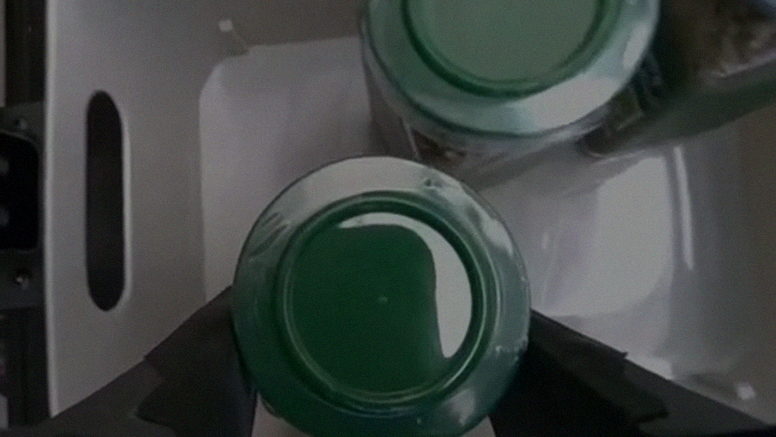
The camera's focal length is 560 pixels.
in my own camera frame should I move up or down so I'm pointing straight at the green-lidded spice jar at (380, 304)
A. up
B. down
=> A. up
